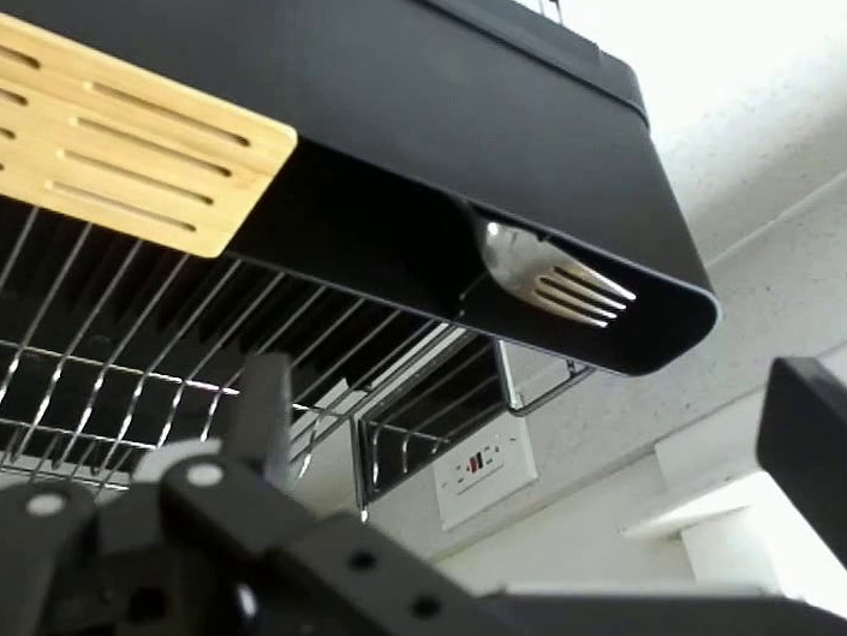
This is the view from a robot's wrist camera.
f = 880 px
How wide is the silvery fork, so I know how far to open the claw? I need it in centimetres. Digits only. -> 2.4
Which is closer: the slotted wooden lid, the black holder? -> slotted wooden lid
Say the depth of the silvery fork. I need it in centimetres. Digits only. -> 31.1
